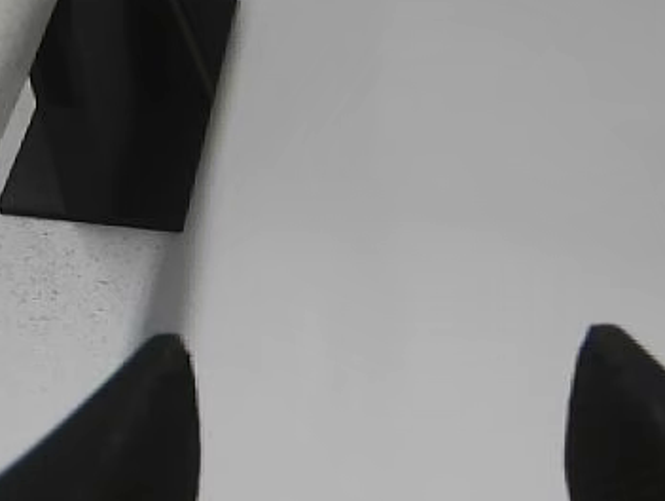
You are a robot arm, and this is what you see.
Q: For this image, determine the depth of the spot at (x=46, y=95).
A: Estimated at 35.1 centimetres.
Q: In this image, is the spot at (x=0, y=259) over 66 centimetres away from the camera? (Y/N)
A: N
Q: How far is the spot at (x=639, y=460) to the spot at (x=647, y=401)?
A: It's about 0.6 centimetres.
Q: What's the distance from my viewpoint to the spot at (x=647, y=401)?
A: Maybe 9.5 centimetres.
